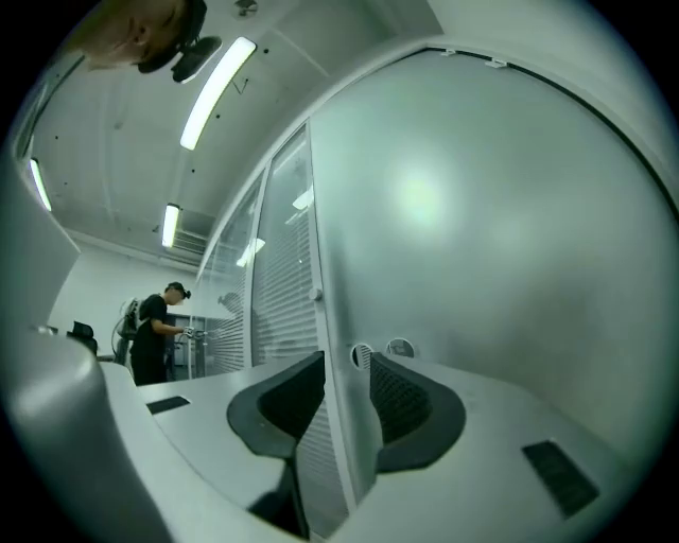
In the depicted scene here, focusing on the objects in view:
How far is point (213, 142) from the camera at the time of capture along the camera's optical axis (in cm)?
158.9

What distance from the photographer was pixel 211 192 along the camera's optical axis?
2.317 metres

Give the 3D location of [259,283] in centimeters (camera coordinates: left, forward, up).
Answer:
(33.1, 60.7, -5.3)

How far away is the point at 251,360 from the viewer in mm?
529

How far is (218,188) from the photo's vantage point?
7.517 ft

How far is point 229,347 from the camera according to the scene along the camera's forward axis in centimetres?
73.3

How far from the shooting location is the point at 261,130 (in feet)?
5.497

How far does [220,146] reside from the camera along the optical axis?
1683mm

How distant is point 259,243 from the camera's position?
2.314ft

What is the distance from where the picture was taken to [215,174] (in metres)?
2.052
